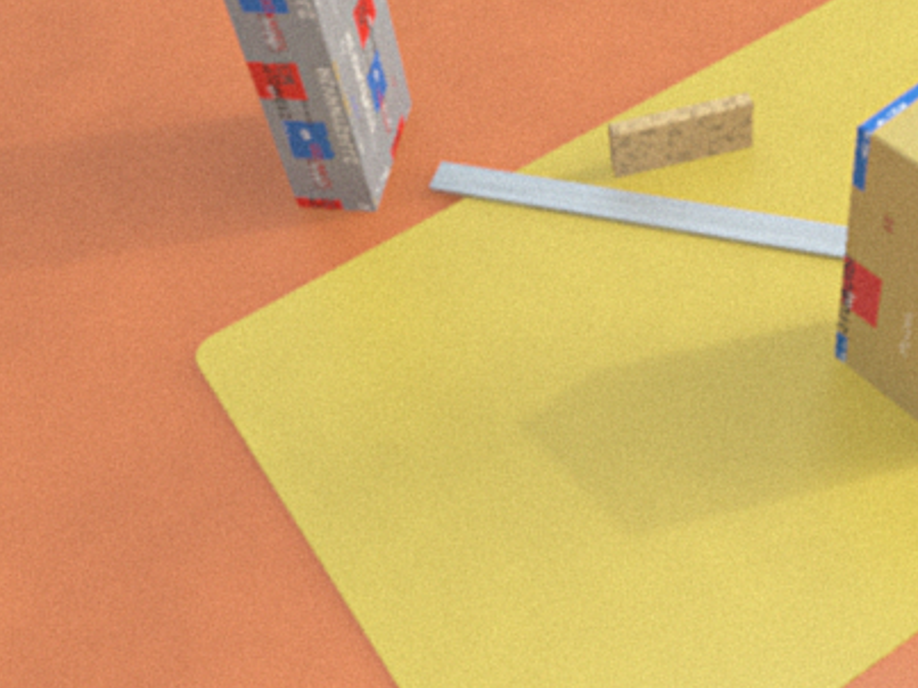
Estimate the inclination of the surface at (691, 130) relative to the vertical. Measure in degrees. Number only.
1

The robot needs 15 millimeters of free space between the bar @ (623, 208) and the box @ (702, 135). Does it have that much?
No

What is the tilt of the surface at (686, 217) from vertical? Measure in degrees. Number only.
88

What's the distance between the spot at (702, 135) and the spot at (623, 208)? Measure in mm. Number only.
43

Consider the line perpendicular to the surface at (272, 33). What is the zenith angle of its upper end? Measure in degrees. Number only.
90

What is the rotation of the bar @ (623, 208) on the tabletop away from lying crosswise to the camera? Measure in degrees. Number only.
20

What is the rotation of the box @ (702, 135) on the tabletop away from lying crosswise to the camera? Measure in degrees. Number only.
10

